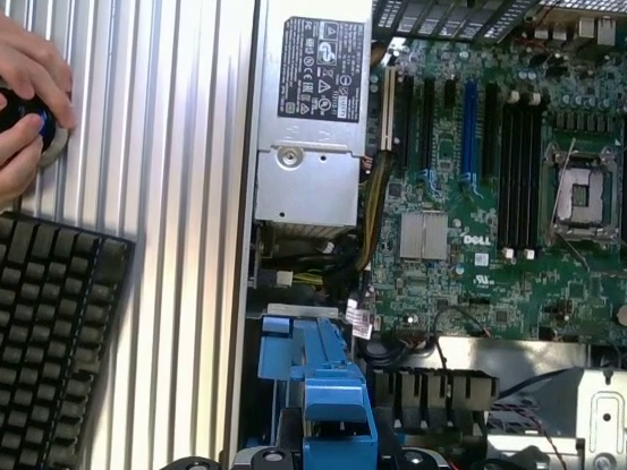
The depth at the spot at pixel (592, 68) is 17.6 in.
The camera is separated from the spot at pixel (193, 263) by 16.9 in.
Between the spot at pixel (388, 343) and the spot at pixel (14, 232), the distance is 13.9 in.
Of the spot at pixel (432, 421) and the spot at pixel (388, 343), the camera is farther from the spot at pixel (388, 343).
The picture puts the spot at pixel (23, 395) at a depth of 14.4 in.
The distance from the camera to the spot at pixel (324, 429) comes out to 4.3 in.
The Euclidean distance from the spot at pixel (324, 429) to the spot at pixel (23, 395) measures 14.6 in.
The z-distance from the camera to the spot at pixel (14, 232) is 15.0 in.
